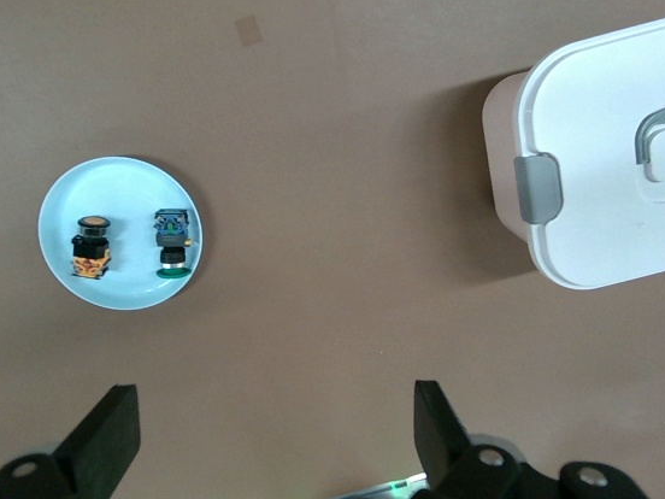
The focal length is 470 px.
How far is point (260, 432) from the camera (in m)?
0.637
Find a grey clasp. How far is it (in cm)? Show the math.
Pixel: (540, 189)
Edges: (535, 155), (543, 224)
Span in pixels = √((543 - 535)² + (224 - 155)²) = 69 px
Real span ≈ 6.7 cm
Distance from the camera = focal length · real span / span in pixels = 470 · 6.7 / 69 = 45.6 cm
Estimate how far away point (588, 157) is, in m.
0.432
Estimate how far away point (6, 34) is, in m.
0.502
